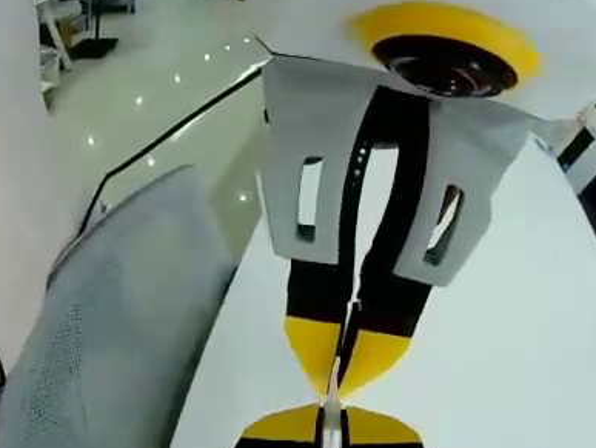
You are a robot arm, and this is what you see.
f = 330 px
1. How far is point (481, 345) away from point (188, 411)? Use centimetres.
44.6
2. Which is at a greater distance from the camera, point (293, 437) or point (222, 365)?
point (222, 365)
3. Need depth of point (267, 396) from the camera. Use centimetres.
33.0
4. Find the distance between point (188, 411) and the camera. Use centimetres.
29.6
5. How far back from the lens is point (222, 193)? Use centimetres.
183.8
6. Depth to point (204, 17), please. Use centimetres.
348.9
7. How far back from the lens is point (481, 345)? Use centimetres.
44.4
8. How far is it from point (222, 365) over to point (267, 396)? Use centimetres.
6.2
